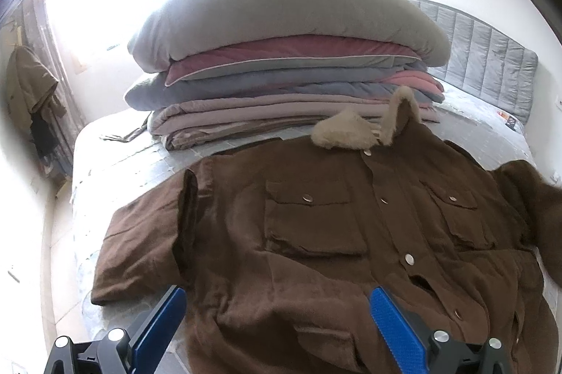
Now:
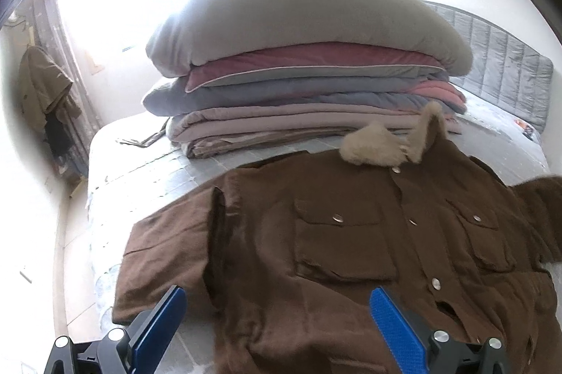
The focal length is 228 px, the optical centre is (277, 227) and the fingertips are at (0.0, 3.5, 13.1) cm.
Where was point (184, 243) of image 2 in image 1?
[157, 221]
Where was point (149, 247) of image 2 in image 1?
[127, 229]
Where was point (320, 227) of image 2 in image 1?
[290, 206]
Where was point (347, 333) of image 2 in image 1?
[312, 300]
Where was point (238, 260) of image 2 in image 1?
[208, 237]
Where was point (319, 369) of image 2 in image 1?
[286, 340]
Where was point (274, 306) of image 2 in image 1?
[242, 279]
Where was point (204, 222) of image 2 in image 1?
[175, 200]
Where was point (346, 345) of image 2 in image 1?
[309, 312]
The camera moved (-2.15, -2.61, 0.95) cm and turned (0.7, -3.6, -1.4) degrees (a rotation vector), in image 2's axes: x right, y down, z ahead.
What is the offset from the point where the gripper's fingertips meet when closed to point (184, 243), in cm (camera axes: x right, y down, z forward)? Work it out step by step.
Same point in image 1: (157, 221)
Lens distortion: too large to triangulate
Depth ≈ 24.8 cm
Right of the camera ≈ -10.8 cm
Down from the camera ≈ 1.8 cm
From the fingertips = (right, down, depth) - fingertips = (-10.8, 1.8, 24.8) - (0.0, 3.5, 13.1) = (-10.8, -1.7, 11.7) cm
Between the fingers? no
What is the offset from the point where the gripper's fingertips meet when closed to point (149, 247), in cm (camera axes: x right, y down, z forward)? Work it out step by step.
Same point in image 1: (127, 229)
Lens distortion: too large to triangulate
Depth ≈ 28.2 cm
Right of the camera ≈ -17.9 cm
Down from the camera ≈ 2.7 cm
From the fingertips = (right, down, depth) - fingertips = (-17.9, 2.7, 28.2) - (0.0, 3.5, 13.1) = (-17.9, -0.8, 15.1) cm
Between the fingers? no
